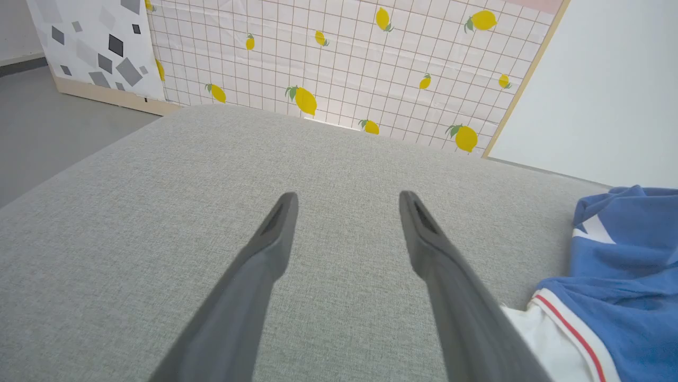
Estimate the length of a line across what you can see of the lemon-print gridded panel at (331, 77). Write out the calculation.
Physical size ≈ 123.3 cm
Opposite edges: (165, 77), (528, 77)
Size in the image = 528 - 165 = 363 px
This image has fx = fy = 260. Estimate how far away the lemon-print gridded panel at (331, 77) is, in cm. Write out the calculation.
Depth = focal length · physical size / size in the image = 260 · 123.3 / 363 = 88.3 cm
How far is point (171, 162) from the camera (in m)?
0.281
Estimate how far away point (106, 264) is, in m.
0.178
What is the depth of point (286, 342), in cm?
15.7
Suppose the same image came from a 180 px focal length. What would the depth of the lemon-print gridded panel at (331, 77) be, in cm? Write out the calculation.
Depth = focal length · physical size / size in the image = 180 · 123.3 / 363 = 61.1 cm
